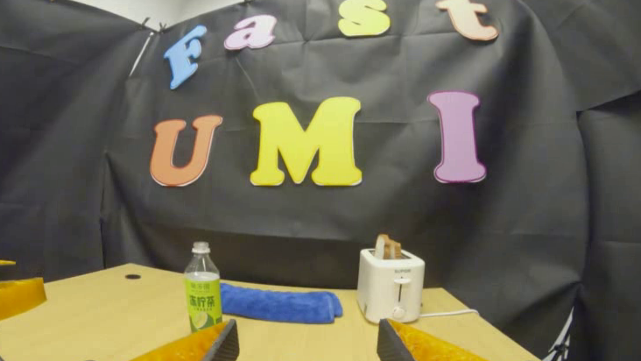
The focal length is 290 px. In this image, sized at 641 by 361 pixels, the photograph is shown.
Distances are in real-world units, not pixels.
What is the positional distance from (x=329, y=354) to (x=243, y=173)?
0.665m

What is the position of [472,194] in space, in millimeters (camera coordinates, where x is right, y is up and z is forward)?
(431, -37, 716)

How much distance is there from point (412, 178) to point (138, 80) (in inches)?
51.90

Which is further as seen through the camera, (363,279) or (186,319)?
(363,279)

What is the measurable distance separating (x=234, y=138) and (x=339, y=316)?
712 millimetres

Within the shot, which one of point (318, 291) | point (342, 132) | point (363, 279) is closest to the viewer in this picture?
point (363, 279)

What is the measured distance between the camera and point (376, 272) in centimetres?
56.1

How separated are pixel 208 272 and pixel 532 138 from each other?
927mm

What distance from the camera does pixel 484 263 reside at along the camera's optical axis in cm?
68.8

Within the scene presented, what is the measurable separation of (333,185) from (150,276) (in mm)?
712

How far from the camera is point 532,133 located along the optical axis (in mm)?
669

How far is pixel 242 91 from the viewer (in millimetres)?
964

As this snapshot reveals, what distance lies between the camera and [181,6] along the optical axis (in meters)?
1.697

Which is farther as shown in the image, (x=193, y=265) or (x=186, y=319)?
(x=186, y=319)

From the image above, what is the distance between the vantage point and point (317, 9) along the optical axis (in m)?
0.983

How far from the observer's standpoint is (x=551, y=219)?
0.604 meters

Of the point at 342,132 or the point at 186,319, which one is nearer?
the point at 186,319

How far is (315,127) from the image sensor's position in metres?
0.868

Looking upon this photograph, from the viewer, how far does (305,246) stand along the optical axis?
2.631ft

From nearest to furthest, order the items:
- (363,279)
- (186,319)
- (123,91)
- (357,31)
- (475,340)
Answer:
(475,340)
(186,319)
(363,279)
(357,31)
(123,91)

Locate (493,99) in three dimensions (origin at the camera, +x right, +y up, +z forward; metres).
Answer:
(0.536, 0.296, 0.724)

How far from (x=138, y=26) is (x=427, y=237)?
1763 millimetres

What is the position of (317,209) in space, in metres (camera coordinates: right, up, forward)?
(-0.009, -0.097, 0.814)
